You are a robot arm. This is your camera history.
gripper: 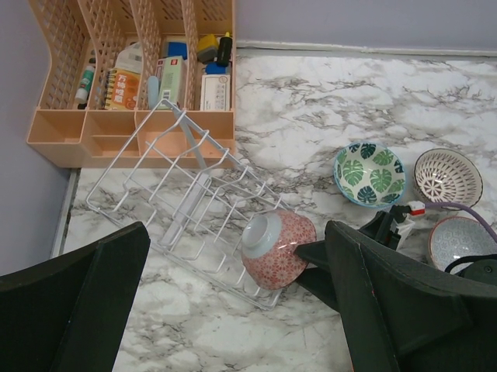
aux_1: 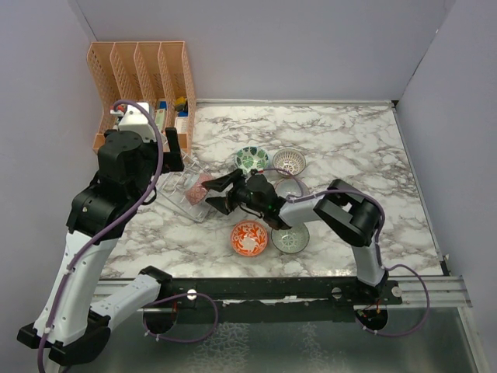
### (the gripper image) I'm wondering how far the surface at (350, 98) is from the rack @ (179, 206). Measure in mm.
411

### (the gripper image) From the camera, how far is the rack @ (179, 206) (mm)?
528

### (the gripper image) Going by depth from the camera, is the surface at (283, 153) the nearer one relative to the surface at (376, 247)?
No.

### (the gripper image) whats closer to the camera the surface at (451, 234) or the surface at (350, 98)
surface at (451, 234)

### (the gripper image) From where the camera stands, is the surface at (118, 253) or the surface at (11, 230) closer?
surface at (118, 253)

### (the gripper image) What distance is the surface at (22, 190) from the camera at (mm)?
464

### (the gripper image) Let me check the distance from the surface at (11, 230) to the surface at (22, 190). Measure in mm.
63

